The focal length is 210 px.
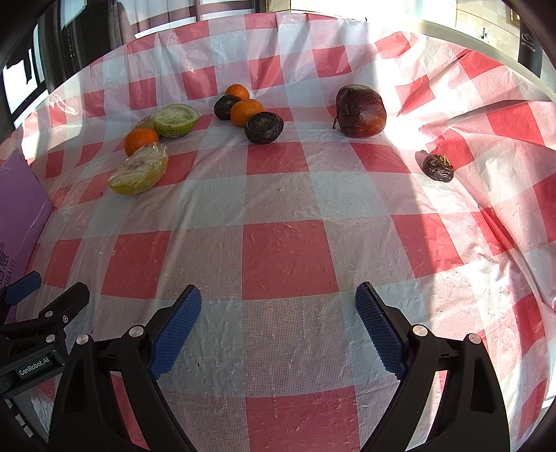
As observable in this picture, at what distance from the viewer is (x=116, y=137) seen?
0.278m

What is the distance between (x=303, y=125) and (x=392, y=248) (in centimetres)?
18.9

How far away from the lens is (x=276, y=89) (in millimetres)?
295

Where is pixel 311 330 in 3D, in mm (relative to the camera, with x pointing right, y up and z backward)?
(18, -54, -107)

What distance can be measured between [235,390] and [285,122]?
278 millimetres

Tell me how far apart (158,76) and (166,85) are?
0.073 feet

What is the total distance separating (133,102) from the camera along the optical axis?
26.1 cm

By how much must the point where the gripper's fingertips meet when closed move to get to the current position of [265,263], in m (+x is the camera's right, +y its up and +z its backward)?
(-0.010, 0.017, -0.004)

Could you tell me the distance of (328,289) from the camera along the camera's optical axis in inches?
4.80

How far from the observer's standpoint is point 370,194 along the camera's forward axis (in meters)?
0.170

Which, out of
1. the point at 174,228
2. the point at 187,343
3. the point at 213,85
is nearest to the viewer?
the point at 187,343

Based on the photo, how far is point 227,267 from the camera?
131mm

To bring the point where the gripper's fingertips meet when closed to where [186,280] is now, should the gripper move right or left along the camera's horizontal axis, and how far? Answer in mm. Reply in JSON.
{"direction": "left", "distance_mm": 60}

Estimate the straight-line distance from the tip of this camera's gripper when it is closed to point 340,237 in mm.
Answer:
55

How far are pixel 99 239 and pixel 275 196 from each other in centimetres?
16.6

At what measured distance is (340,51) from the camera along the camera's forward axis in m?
0.245

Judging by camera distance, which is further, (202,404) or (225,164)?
(225,164)

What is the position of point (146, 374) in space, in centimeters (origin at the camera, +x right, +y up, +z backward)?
(-4.1, -4.4, -4.6)

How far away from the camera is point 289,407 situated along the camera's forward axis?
8.2 centimetres

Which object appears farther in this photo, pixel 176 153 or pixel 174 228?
pixel 176 153

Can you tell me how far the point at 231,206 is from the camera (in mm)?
163

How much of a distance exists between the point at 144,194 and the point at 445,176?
1.015 feet

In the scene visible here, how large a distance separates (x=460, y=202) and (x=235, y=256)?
23.0 cm

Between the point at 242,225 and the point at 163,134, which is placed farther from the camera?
the point at 163,134

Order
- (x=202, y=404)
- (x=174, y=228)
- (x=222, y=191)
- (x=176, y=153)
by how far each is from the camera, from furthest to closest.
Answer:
(x=176, y=153)
(x=222, y=191)
(x=174, y=228)
(x=202, y=404)

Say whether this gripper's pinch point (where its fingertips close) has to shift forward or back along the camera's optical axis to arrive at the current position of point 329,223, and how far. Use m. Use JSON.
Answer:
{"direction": "forward", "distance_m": 0.022}

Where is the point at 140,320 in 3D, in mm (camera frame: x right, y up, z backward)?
(-88, -56, -108)
